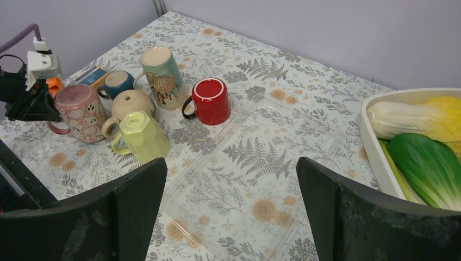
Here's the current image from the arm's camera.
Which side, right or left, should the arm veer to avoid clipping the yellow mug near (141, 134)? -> right
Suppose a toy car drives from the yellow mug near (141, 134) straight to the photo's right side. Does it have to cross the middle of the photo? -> yes
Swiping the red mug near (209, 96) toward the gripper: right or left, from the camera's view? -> right
